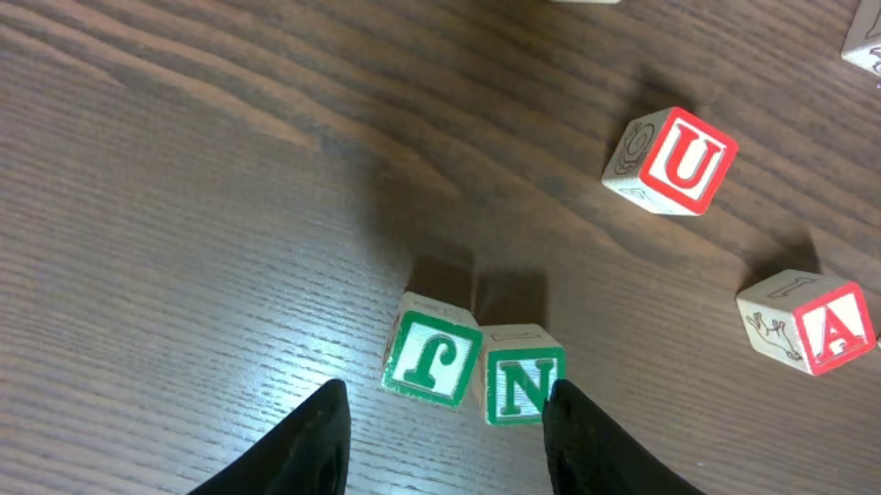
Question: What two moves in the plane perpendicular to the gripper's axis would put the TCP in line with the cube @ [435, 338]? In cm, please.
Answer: Left: 0.2 centimeters, down: 2.5 centimeters.

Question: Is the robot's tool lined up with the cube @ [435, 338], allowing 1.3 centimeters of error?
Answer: No.

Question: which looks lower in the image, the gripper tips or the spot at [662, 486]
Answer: The spot at [662, 486].

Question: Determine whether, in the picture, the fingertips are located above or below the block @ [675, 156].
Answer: Below.

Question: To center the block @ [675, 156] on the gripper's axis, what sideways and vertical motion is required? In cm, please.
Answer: Right: 8.4 centimeters, up: 3.2 centimeters.

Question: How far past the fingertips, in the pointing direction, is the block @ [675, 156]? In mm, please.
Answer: 88 millimeters.

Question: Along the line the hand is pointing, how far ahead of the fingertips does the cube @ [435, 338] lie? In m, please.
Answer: 0.056 meters.

